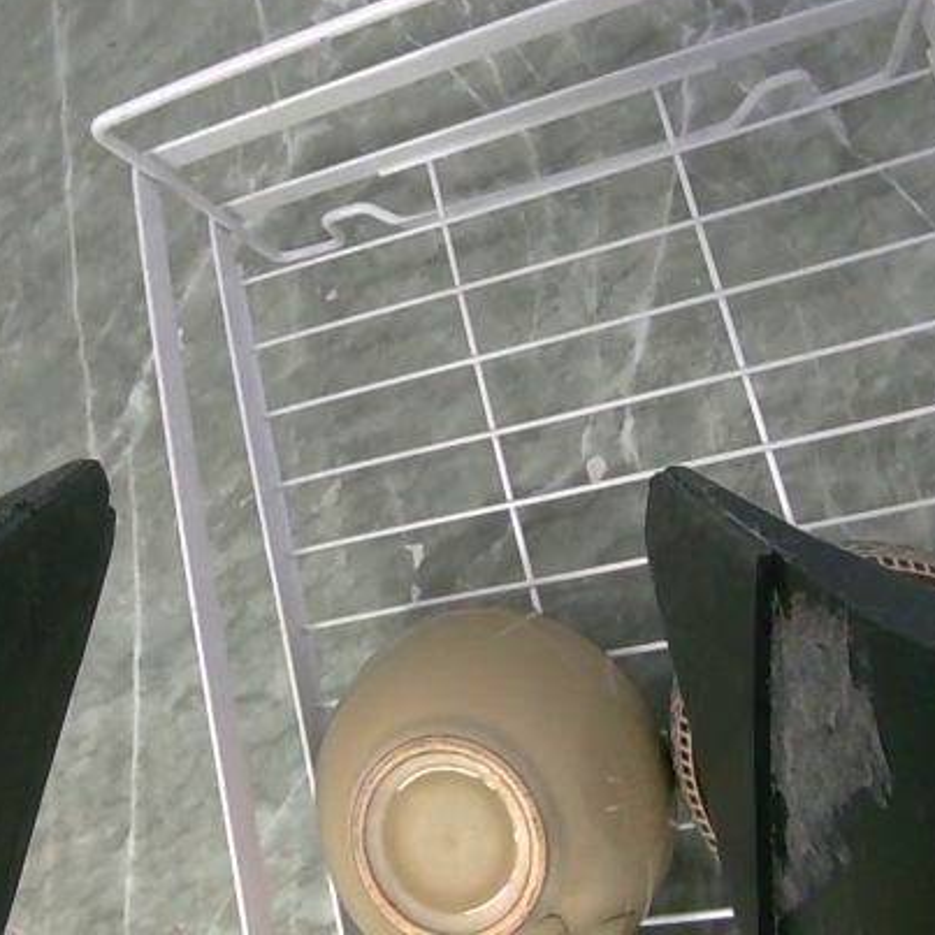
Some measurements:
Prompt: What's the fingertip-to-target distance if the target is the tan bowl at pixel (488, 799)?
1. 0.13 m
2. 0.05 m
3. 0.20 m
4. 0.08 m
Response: 1

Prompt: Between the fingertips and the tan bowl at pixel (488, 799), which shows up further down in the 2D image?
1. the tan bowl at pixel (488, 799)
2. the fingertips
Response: 1

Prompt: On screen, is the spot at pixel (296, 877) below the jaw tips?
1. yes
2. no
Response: 1

